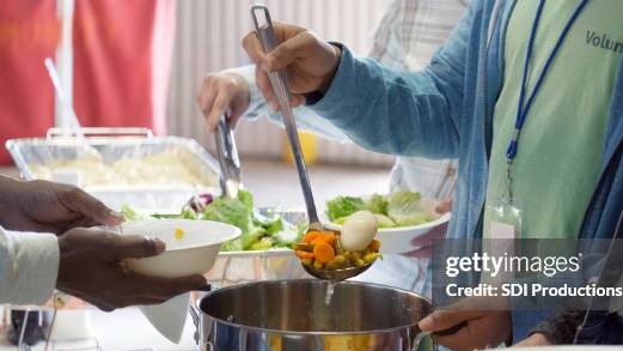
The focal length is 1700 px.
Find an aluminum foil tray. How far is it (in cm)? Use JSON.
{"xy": [114, 152], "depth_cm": 315.3}
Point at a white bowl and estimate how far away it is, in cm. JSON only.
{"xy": [399, 234], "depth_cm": 219.4}
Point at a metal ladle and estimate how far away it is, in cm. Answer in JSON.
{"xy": [294, 143], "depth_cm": 183.4}
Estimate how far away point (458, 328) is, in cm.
165.7
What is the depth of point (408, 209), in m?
2.345
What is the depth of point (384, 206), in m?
2.365
